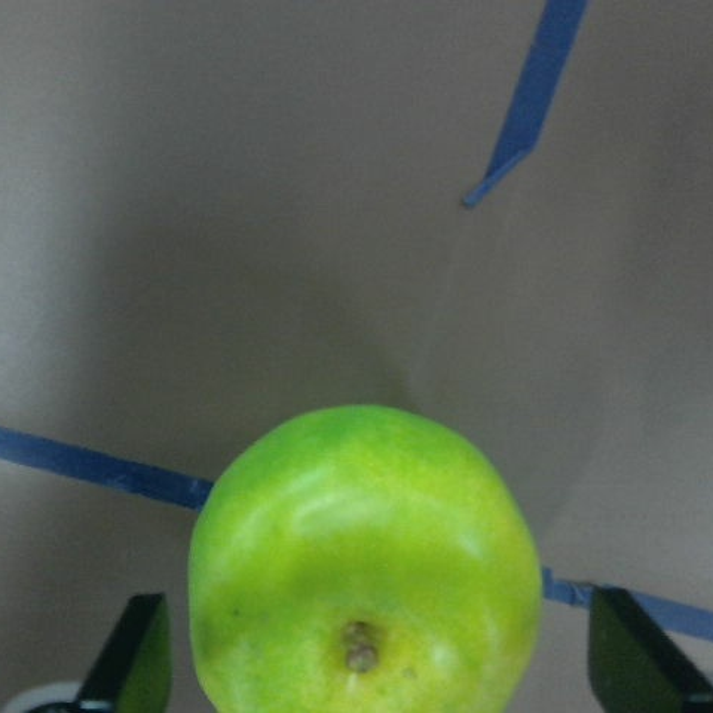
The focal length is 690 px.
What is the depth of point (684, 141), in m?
0.177
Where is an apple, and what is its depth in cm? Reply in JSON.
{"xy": [364, 565], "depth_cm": 13.6}
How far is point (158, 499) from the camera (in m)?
0.200
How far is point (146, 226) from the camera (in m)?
0.182
